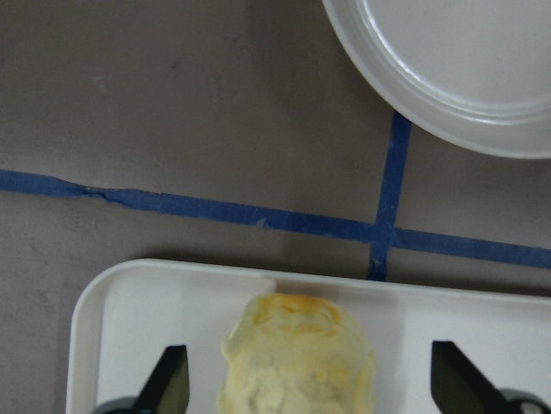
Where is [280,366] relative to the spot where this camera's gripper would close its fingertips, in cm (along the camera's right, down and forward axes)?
(-1.1, 0.6, 0.4)

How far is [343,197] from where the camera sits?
0.199 m

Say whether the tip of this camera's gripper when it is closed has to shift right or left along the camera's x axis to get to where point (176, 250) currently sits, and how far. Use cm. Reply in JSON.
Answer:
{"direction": "left", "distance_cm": 6.2}

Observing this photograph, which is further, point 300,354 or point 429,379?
point 429,379

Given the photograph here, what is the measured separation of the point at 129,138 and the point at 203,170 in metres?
0.038

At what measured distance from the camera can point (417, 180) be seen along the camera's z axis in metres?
0.200

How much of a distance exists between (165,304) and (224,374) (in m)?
0.047

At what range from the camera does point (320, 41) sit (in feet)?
0.631

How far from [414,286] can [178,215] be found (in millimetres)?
121

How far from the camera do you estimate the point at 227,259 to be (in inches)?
7.84

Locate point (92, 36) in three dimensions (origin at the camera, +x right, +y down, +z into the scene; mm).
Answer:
(-89, -79, 187)

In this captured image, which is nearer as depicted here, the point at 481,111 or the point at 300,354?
the point at 300,354

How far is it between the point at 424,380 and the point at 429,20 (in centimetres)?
18.1

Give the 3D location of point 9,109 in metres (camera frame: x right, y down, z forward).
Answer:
(-0.129, -0.045, 0.188)

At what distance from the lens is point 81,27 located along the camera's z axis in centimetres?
18.7

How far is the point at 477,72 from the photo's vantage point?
7.60 inches

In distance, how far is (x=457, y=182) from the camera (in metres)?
0.201

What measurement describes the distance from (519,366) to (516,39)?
6.58 inches

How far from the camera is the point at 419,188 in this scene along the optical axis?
0.657ft

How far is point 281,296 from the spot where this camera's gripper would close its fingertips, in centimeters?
3.2

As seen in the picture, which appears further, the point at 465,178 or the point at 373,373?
the point at 465,178

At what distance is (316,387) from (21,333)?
0.148 meters

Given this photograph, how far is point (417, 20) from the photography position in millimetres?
190

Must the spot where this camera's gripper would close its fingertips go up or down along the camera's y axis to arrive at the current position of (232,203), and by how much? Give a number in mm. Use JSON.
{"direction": "up", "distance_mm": 61}

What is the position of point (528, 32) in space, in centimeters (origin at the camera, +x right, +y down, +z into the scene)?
(12.1, -8.4, 19.3)
